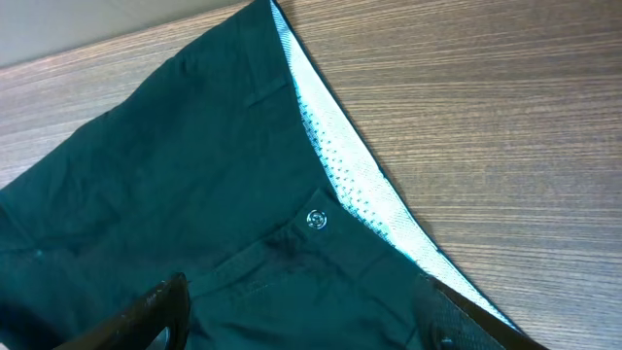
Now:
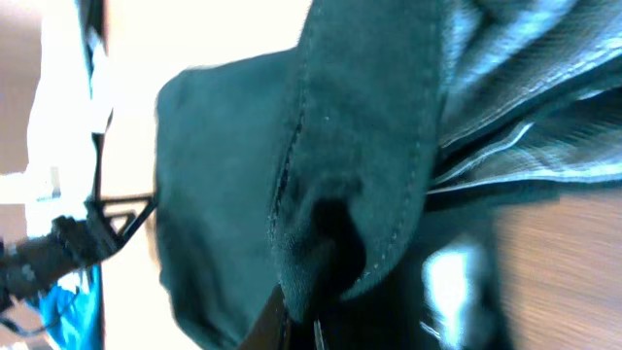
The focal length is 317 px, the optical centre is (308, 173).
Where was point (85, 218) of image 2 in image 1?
out of view
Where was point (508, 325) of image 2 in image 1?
out of view
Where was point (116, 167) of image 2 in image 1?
out of view
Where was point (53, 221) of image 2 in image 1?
out of view
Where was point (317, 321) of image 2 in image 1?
on the gripper
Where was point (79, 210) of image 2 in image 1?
out of view
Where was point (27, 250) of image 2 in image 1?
out of view
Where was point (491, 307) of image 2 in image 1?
out of view
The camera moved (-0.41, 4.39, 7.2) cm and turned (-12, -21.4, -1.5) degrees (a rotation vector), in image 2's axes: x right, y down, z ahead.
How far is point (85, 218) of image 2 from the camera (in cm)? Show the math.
Same point in image 1: out of view, so can't triangulate
Depth ≈ 33.1 cm
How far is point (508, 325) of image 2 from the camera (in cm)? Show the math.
Same point in image 1: out of view, so can't triangulate
Depth ≈ 17.2 cm
